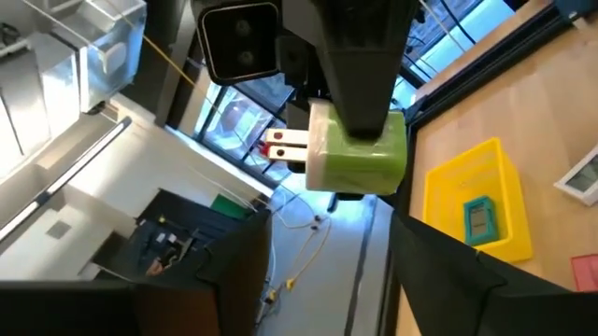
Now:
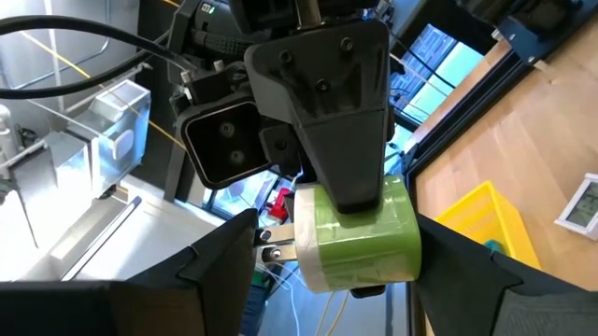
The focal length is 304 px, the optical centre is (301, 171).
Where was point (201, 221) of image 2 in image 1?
[192, 152]
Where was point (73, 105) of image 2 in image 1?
[59, 5]
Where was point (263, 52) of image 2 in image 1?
moved
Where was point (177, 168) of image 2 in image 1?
[170, 93]
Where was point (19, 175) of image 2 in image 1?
[1, 75]
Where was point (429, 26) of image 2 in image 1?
out of view
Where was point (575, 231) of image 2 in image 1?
[571, 195]
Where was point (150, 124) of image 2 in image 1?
[145, 40]
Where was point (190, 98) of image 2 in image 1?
out of view
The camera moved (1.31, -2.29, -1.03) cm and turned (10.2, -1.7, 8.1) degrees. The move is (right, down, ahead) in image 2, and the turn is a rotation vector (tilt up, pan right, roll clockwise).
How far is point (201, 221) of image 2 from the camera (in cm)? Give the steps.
Same point in image 1: (192, 152)
Lens distortion: small
With the camera's turn undone = (192, 152) rotated by (-10.2, 1.7, -8.1) degrees = (203, 221)
Disparity in x = 203 - 201 = 2 px, too small to triangulate
Estimated depth: about 445.4 cm
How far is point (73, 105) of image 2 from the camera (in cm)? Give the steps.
Same point in image 1: (59, 5)
Lens distortion: small
With the camera's turn undone = (59, 5) rotated by (-10.2, 1.7, -8.1) degrees = (73, 103)
Disparity in y = 103 - 105 = -2 px, too small to triangulate
Estimated depth: about 286.6 cm
